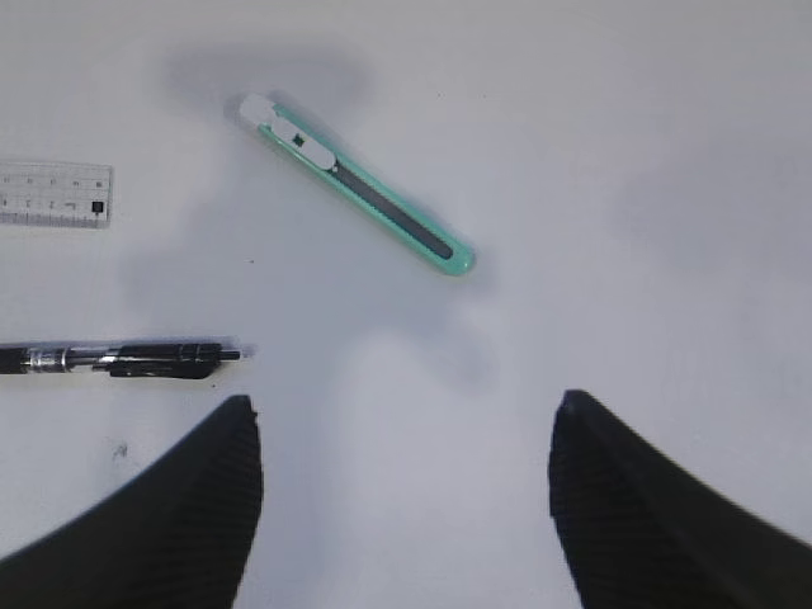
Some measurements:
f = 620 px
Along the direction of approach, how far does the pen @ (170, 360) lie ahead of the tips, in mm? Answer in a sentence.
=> The forward distance from the fingertips along the tool axis to the pen @ (170, 360) is 140 mm.
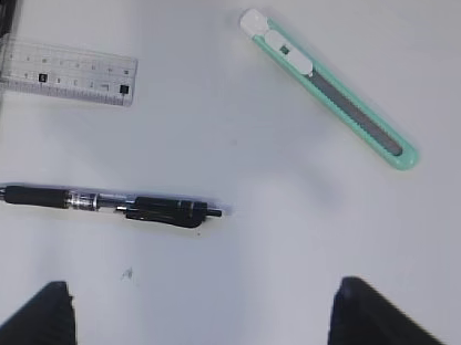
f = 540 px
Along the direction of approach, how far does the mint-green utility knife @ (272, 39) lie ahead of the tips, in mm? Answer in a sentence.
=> The forward distance from the fingertips along the tool axis to the mint-green utility knife @ (272, 39) is 214 mm.
